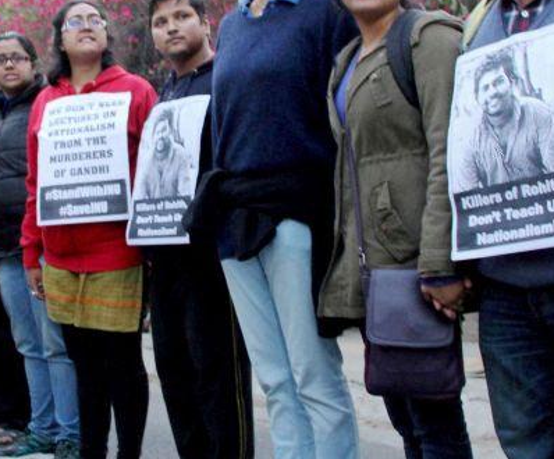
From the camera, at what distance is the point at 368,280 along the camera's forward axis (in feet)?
12.8

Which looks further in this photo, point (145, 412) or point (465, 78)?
point (145, 412)

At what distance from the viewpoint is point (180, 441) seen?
17.0 feet

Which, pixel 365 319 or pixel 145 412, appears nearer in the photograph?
pixel 365 319

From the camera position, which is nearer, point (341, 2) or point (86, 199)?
point (341, 2)

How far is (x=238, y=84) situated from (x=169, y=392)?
140 centimetres

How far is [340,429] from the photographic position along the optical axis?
4.30 m

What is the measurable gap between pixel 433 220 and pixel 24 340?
3.19m

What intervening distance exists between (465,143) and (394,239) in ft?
1.45

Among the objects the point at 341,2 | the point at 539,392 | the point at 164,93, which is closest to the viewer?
the point at 539,392

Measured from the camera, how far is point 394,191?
12.6 ft

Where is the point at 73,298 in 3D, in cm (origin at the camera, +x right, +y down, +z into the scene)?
(-87, 30, 545)

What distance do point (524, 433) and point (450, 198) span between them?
0.67 m

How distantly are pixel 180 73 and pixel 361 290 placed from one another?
1570 mm

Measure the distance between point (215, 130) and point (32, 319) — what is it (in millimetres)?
2059

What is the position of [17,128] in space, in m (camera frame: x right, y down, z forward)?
(-1.28, -0.50, 6.26)

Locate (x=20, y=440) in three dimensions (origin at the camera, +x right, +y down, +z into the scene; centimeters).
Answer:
(-134, 110, 662)

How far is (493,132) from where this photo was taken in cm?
344

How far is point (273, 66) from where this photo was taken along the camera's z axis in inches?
172

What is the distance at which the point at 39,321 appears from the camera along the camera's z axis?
245 inches

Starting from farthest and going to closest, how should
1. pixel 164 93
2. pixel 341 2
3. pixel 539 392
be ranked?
pixel 164 93 > pixel 341 2 > pixel 539 392

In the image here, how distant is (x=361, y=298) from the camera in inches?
157

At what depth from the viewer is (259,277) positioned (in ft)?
14.7
